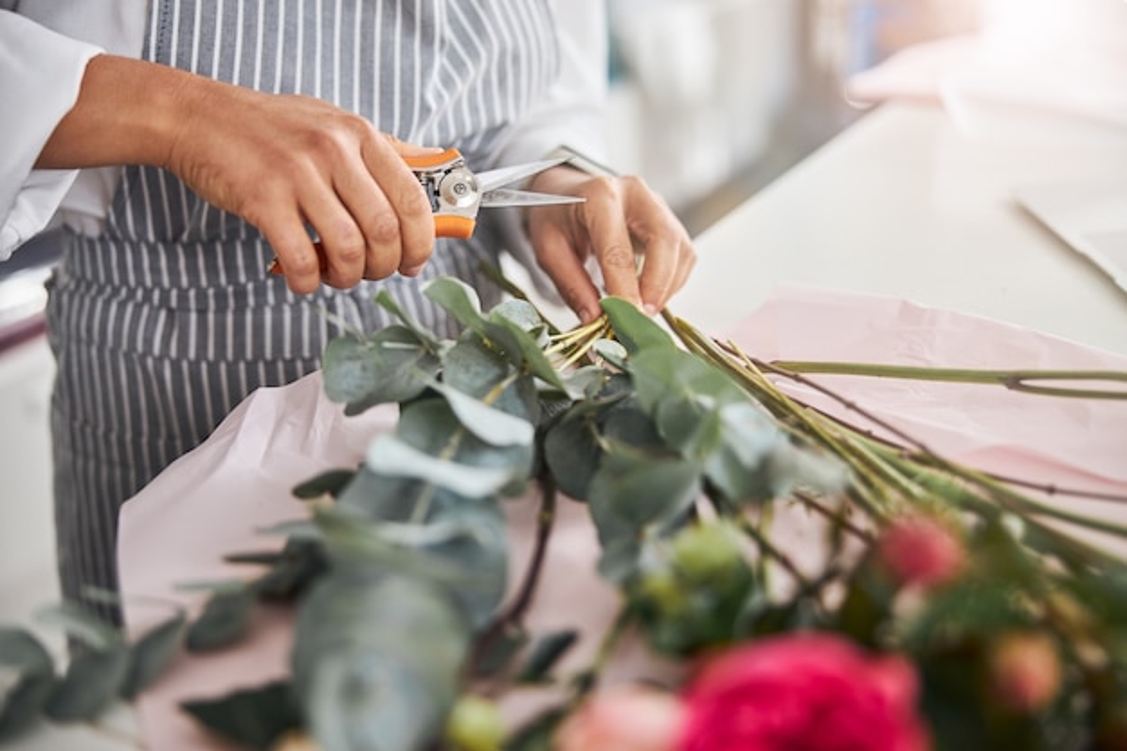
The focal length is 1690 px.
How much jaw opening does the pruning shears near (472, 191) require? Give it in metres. Best guess: 0.046 metres.
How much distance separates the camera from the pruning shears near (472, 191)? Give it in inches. Looks like 36.2 inches.
